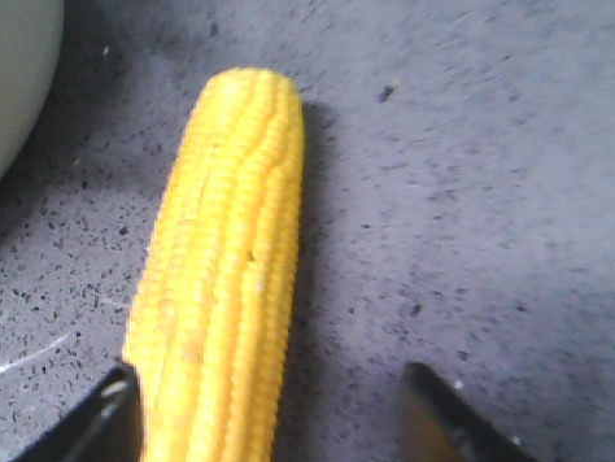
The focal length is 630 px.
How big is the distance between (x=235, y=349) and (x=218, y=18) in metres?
0.152

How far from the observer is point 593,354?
0.715 ft

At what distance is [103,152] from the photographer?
0.813 ft

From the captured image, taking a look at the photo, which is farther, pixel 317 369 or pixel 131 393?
pixel 317 369

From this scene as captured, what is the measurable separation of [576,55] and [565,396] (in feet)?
0.430

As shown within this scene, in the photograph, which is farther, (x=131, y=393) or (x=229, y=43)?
(x=229, y=43)

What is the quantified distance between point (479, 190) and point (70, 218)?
154 millimetres

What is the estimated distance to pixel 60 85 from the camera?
10.20 inches

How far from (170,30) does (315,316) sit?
136 mm

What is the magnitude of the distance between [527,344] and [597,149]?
7.9 centimetres

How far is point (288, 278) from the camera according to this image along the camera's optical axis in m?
0.200

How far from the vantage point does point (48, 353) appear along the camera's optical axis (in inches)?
8.74

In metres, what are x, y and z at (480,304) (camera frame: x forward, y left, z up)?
(0.224, -0.060, -0.025)

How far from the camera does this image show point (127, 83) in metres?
0.258

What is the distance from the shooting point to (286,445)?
0.691 ft

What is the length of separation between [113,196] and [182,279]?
7.4cm

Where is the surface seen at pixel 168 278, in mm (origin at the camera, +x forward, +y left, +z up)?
(186, 41, -14)

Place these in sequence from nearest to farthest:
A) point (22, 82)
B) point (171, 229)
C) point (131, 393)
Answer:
point (131, 393) < point (171, 229) < point (22, 82)

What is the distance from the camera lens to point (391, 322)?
22.3 centimetres

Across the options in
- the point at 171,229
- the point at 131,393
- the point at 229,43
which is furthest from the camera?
the point at 229,43

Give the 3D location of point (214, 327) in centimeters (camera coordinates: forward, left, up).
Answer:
(18.0, 2.7, -2.8)

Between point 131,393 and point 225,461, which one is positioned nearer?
point 131,393

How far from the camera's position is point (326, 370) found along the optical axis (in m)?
0.218
